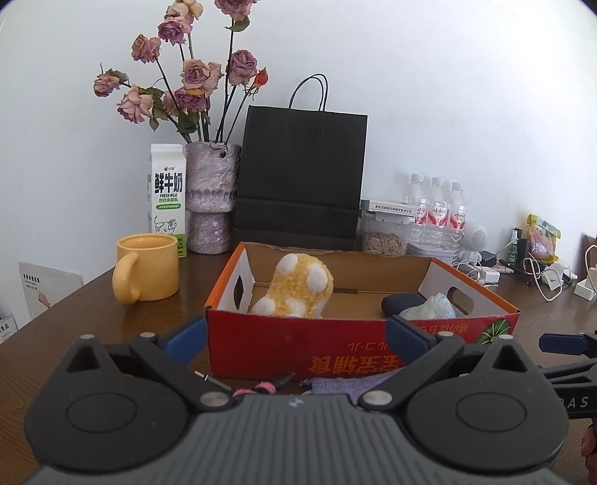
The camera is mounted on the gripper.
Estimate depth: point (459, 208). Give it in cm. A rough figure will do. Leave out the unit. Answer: 64
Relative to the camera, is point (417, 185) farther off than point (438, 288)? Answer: yes
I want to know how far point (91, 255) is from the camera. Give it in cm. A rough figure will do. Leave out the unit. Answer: 70
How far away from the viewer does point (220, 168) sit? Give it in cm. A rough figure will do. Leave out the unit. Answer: 54
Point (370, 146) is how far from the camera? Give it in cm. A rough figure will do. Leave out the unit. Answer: 64
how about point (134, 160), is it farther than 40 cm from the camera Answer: yes
